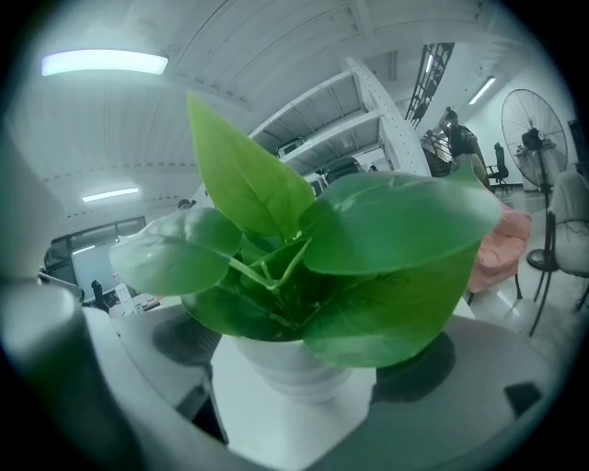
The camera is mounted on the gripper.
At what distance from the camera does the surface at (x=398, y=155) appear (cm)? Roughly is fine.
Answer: about 91 centimetres
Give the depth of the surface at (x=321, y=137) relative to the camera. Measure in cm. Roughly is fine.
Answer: about 85 centimetres
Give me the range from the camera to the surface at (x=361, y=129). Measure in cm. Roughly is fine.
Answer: about 82 centimetres
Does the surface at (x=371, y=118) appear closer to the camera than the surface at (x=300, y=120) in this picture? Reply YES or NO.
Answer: YES
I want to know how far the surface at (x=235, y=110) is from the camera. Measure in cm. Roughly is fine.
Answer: about 153 centimetres
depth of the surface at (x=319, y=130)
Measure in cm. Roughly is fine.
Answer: about 137 centimetres
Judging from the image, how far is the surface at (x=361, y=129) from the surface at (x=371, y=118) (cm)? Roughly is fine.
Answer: about 17 centimetres
